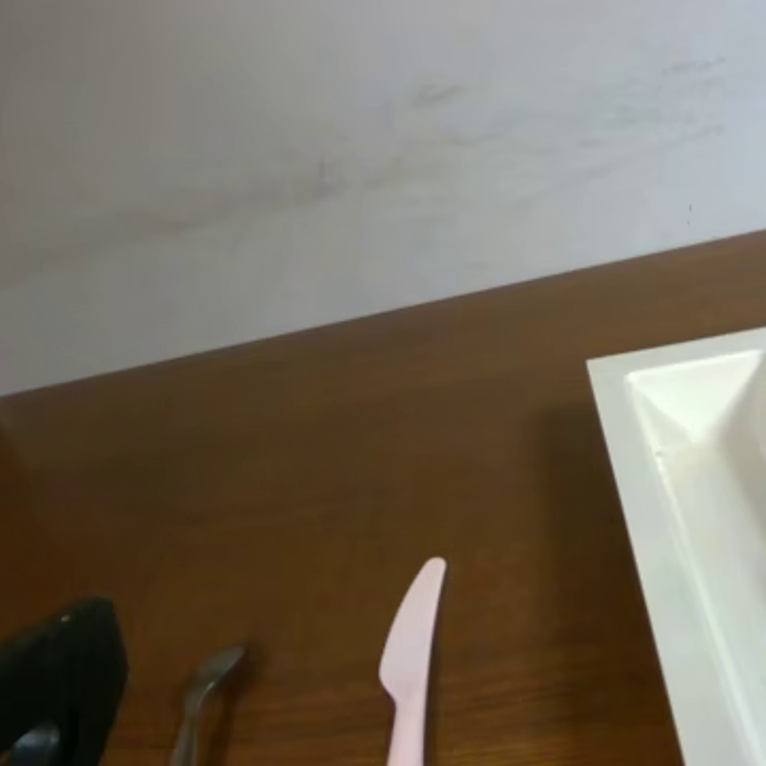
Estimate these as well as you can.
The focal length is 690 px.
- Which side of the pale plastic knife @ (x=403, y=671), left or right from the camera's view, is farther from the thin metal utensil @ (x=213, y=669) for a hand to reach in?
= right
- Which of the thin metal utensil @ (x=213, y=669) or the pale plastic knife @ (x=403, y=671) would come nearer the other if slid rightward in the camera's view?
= the thin metal utensil
